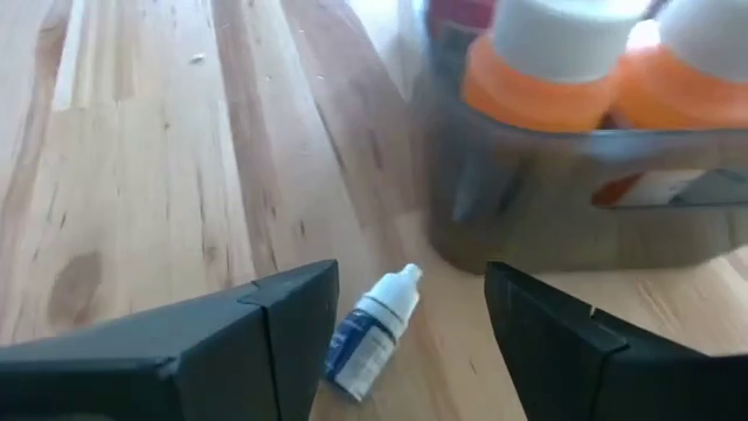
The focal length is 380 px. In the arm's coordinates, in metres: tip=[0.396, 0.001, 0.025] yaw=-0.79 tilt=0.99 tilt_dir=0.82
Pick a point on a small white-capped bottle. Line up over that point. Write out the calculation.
Small white-capped bottle: pixel (371, 330)
Going straight down, the gripper lands at: (415, 308)
Offset right in the picture: about -0.015 m
Offset up in the picture: about -0.009 m
Picture right, in the arm's axes = (cos(yaw), sin(yaw)) = (cos(-0.79), sin(-0.79)) = (0.704, -0.710)
Picture up, in the arm's axes = (-sin(yaw), cos(yaw)) = (0.710, 0.704)
Move = offset right * picture right + offset up * picture up = -0.015 * (0.704, -0.710) + (-0.009) * (0.710, 0.704) = (-0.017, 0.004) m
Goal = tip + move = (0.396, 0.001) + (-0.017, 0.004) = (0.379, 0.005) m
Distance to move = sqrt((-0.017)^2 + 0.004^2) = 0.017 m
Lined up before moving (within 0.02 m)? 0.017 < 0.02, so yes
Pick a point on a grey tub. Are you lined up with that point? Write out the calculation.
Grey tub: pixel (561, 198)
Going straight down, the gripper lands at: (415, 308)
Offset right in the picture: about 0.038 m
Offset up in the picture: about 0.011 m
Picture right, in the arm's axes = (cos(yaw), sin(yaw)) = (cos(-0.79), sin(-0.79)) = (0.704, -0.710)
Picture up, in the arm's axes = (-sin(yaw), cos(yaw)) = (0.710, 0.704)
Move = offset right * picture right + offset up * picture up = 0.038 * (0.704, -0.710) + 0.011 * (0.710, 0.704) = (0.035, -0.019) m
Goal = tip + move = (0.396, 0.001) + (0.035, -0.019) = (0.431, -0.018) m
Distance to move = sqrt(0.035^2 + (-0.019)^2) = 0.040 m
Lined up (within 0.02 m)? 0.040 >= 0.02, so no
